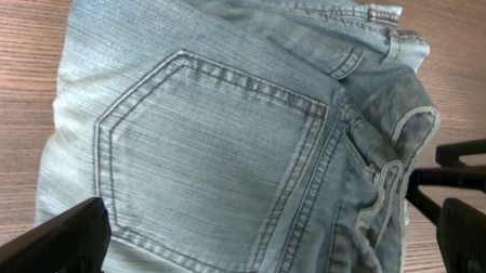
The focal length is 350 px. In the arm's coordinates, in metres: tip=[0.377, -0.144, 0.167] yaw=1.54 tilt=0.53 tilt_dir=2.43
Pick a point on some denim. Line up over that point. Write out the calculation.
Denim: at (248, 117)
Spot straight below the gripper: (192, 123)
Offset right in the image ≈ 0.040 m
Offset up in the image ≈ 0.005 m
Image right, in the arm's axes = (cos(yaw), sin(yaw)) = (cos(1.54), sin(1.54)) = (0.031, 1.000)
Image up, in the arm's axes = (-sin(yaw), cos(yaw)) = (-1.000, 0.031)
Move = offset right · image right + offset up · image up = 0.040 · (0.031, 1.000) + 0.005 · (-1.000, 0.031) = (-0.004, 0.040) m
Goal = tip + move = (0.377, -0.144) + (-0.004, 0.040) = (0.373, -0.104) m
Length of the move = √((-0.004)² + 0.040²) = 0.040 m
Already lined up (within 0.02 m)? 0.040 ≥ 0.02, so no
